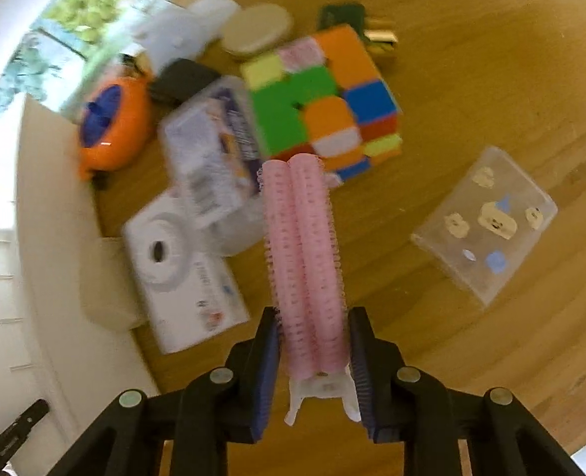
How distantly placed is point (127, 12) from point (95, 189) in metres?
0.24

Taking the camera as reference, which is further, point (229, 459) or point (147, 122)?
point (147, 122)

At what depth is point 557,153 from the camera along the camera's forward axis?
121 millimetres

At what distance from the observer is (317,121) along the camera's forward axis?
11.2 centimetres

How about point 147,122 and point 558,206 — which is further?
point 147,122

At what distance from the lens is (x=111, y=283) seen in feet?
0.56

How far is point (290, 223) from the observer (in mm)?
117

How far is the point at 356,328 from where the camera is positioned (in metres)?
0.10

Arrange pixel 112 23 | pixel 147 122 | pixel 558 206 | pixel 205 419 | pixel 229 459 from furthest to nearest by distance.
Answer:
pixel 112 23 > pixel 147 122 > pixel 229 459 > pixel 558 206 > pixel 205 419

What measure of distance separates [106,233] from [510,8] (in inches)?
13.96

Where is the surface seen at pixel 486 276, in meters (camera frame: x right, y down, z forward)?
(0.079, 0.016, 0.109)

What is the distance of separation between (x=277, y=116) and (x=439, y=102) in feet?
0.32

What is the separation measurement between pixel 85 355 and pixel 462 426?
193 mm

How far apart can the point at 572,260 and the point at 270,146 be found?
164 mm

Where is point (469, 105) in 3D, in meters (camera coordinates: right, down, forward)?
(0.098, -0.075, 0.141)

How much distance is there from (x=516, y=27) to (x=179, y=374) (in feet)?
1.08

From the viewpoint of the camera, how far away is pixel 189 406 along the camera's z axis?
0.07 meters

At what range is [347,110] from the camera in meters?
0.11

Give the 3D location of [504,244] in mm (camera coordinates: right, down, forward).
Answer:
(88, 3, 108)

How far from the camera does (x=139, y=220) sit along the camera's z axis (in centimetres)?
17.5

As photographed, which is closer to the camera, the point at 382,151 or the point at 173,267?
the point at 382,151

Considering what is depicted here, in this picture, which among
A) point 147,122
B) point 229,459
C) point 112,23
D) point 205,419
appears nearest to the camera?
point 205,419

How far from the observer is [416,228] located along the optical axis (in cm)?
14.4
